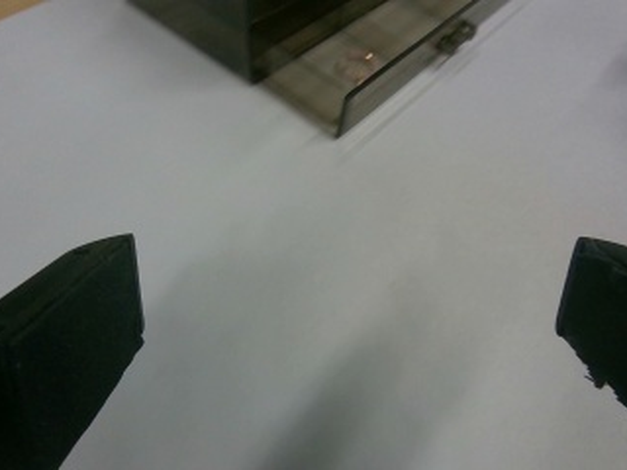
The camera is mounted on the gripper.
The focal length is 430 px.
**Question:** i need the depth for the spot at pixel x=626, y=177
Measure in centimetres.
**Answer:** ~24.3 centimetres.

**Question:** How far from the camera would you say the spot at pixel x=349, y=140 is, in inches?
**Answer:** ~9.6 inches.

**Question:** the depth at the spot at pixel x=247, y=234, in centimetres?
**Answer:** ~20.6 centimetres.

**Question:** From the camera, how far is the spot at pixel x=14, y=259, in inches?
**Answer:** ~7.5 inches.

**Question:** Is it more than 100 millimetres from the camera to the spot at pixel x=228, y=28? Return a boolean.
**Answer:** True

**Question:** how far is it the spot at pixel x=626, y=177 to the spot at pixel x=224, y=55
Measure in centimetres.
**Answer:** ~24.7 centimetres.

